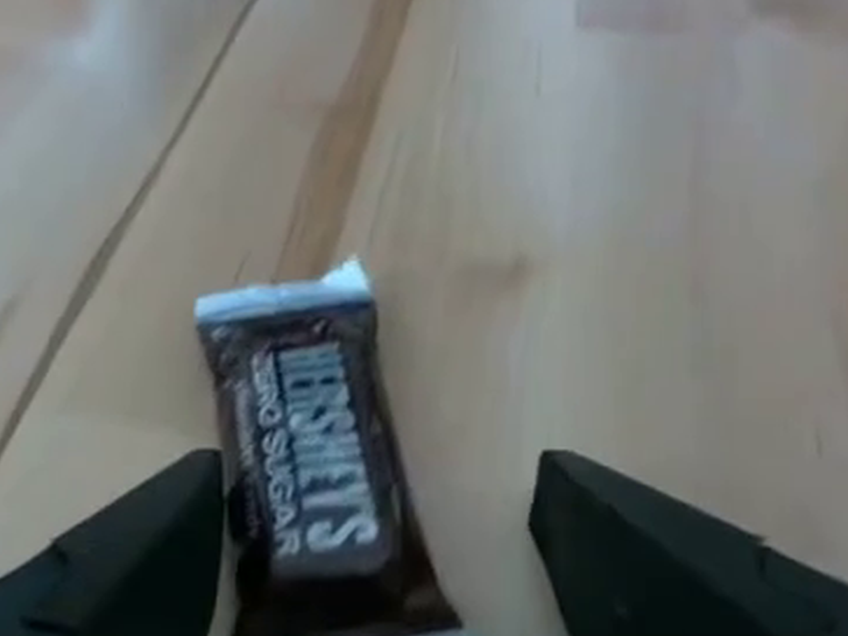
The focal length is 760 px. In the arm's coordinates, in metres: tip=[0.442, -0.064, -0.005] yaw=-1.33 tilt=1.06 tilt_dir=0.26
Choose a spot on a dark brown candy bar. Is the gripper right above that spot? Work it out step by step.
Dark brown candy bar: pixel (329, 506)
Going straight down, the gripper lands at: (386, 483)
Gap right in the image ~ -0.007 m
Gap up in the image ~ -0.005 m
Image right, in the arm's axes = (cos(yaw), sin(yaw)) = (cos(-1.33), sin(-1.33)) = (0.238, -0.971)
Image up, in the arm's axes = (-sin(yaw), cos(yaw)) = (0.971, 0.238)
Move = gap right * image right + gap up * image up = -0.007 * (0.238, -0.971) + (-0.005) * (0.971, 0.238) = (-0.007, 0.006) m
New position = tip + move = (0.442, -0.064) + (-0.007, 0.006) = (0.435, -0.058) m
Length of the move = sqrt((-0.007)**2 + 0.006**2) = 0.009 m
Lined up (within 0.02 m)? 0.009 < 0.02, so yes
